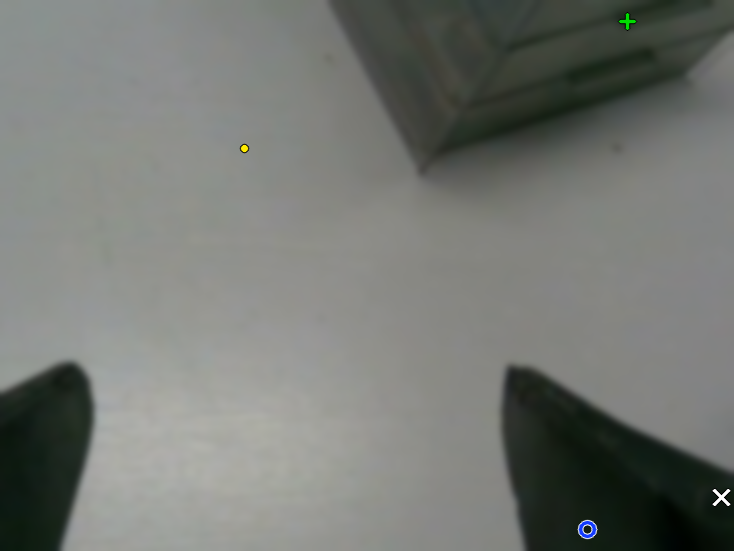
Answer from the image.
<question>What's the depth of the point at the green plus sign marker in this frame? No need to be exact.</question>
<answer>Somewhere near 42 cm.</answer>
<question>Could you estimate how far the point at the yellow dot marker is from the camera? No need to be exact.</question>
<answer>44 cm or so.</answer>
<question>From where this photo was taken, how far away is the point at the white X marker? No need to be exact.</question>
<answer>It's about 8 cm away.</answer>
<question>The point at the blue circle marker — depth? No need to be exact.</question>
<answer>It's roughly 10 cm from the lens.</answer>
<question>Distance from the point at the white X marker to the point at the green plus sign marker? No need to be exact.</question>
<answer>It comes to 38 cm.</answer>
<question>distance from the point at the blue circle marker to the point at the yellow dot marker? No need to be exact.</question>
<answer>Roughly 37 cm in a straight line.</answer>
